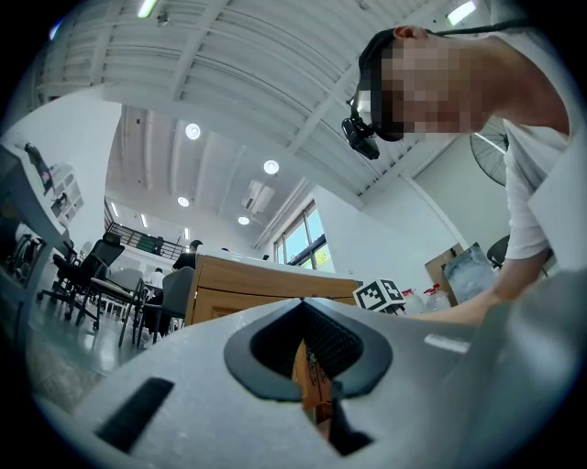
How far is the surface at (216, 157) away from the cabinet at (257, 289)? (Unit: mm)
6434

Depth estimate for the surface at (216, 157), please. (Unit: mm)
4810

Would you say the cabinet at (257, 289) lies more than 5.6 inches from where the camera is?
Yes

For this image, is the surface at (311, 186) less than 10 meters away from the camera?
Yes

